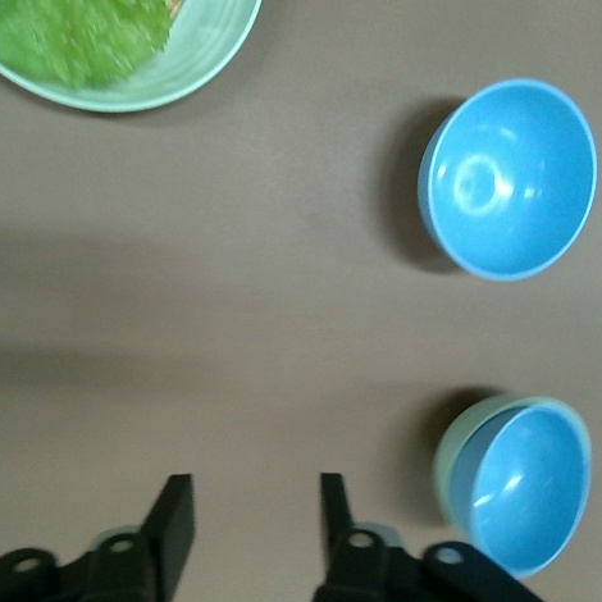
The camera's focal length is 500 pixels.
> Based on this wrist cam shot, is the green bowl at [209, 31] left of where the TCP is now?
Yes
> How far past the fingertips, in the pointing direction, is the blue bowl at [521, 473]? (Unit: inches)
10.4 inches
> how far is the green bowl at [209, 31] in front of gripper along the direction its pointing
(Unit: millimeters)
169 millimeters
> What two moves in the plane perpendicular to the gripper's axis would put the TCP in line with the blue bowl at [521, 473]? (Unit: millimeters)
216 millimeters right and 103 millimeters down
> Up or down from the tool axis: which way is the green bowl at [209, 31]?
Up
